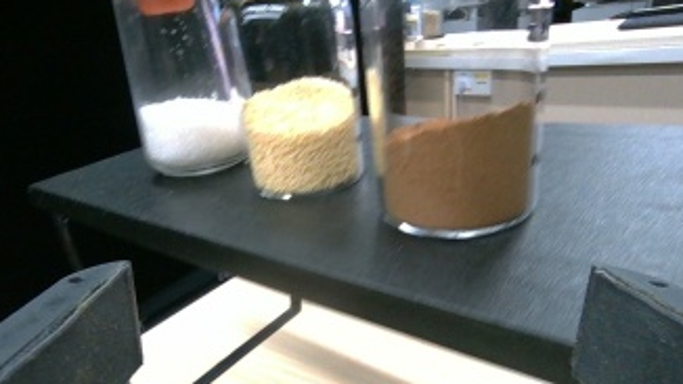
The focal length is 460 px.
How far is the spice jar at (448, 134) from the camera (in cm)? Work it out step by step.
Physical size: about 6.4 cm
Edge pixels: (443, 235), (454, 34)
Size in the image = sqrt((454 - 443)^2 + (235 - 34)^2) = 201 px
Distance from the camera = focal length * physical size / size in the image = 460 * 6.4 / 201 = 14.6 cm
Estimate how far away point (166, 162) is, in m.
0.26
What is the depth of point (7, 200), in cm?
102.7
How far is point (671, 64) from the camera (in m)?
1.20
